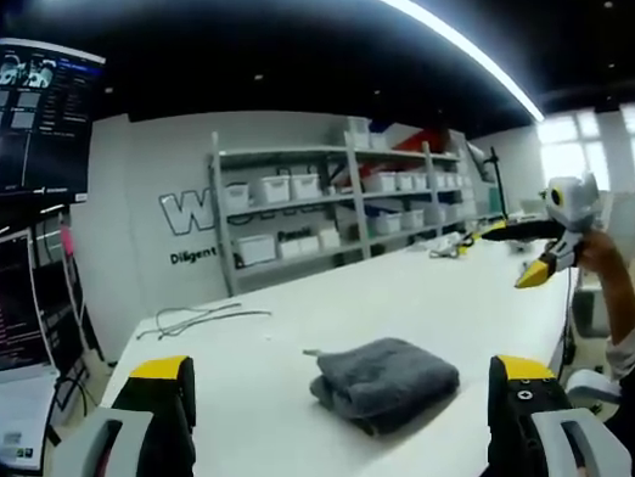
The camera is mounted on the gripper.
- Please report the distance between the lens and the spot at pixel (532,271).
- Roughly 0.23m from the viewpoint.
- How far away does the spot at pixel (121,246) sit from the point where this was shot?
- Close to 2.07m.
- From the camera's viewpoint, is the white table seen at (313,467) closer in than the spot at pixel (532,293)? (Y/N)
- Y
- Distance of the spot at pixel (453,262) from camera < 0.5m? (Y/N)
- N
- what depth is the spot at pixel (381,229) at
- Approximately 3.43m.
- Depth estimate for the spot at pixel (274,200), please.
- It's about 2.41m away.
